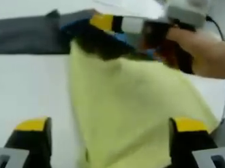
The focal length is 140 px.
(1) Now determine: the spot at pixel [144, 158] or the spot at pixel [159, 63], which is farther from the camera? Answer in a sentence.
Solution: It would be the spot at pixel [159, 63].
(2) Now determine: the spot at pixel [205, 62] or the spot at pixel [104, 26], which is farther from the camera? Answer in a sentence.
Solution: It would be the spot at pixel [104, 26].
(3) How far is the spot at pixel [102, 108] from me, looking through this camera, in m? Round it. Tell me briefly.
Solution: Looks like 0.21 m.
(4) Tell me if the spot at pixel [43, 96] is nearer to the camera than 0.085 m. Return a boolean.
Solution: false
